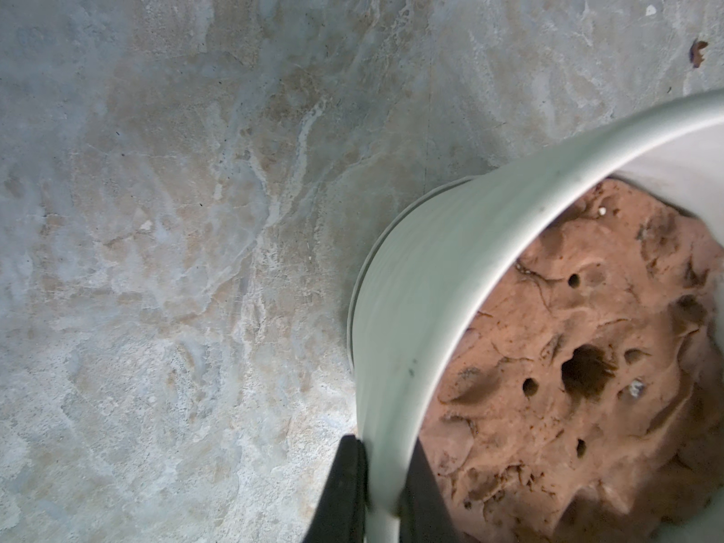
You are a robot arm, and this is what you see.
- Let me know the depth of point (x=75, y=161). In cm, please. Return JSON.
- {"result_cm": 21.4}
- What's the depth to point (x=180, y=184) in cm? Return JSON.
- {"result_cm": 21.9}
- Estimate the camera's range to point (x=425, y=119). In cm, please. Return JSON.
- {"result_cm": 22.2}
